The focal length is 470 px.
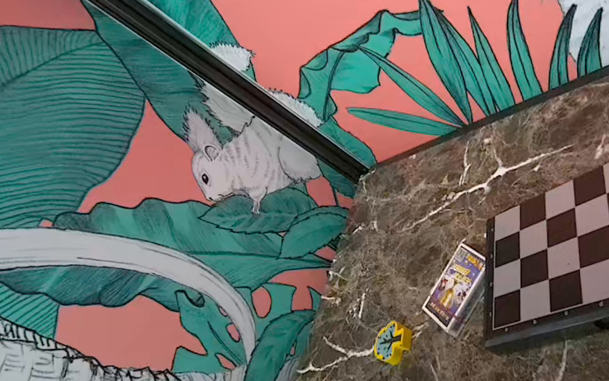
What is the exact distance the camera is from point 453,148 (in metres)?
0.667

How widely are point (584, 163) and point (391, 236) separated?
32.0 cm

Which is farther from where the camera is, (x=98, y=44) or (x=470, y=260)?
(x=98, y=44)

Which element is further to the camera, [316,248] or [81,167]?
[316,248]

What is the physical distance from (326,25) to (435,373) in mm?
451

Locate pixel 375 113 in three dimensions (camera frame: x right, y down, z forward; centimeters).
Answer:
(12.1, -11.6, 78.1)

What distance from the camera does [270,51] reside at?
0.770 meters

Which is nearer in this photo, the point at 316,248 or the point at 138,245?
the point at 138,245

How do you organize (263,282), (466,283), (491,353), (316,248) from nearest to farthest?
1. (491,353)
2. (466,283)
3. (263,282)
4. (316,248)

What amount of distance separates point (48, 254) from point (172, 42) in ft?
1.087

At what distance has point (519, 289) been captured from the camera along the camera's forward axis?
0.407 metres

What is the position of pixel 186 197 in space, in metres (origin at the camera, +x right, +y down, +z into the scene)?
(-0.167, 0.014, 0.793)

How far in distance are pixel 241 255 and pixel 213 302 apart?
82mm

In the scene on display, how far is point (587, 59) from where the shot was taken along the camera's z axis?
51.9 centimetres

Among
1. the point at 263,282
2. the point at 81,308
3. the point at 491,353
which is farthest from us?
the point at 263,282

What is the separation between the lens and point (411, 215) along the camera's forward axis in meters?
0.683

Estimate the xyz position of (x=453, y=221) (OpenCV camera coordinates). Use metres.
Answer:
(0.196, 0.037, 0.590)

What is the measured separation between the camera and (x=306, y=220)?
87.7 centimetres

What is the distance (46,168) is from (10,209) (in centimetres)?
6.3

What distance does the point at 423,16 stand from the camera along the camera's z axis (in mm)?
587

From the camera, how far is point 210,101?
0.846 metres

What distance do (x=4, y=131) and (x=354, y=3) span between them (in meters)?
0.457

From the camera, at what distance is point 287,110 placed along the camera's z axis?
87.5cm
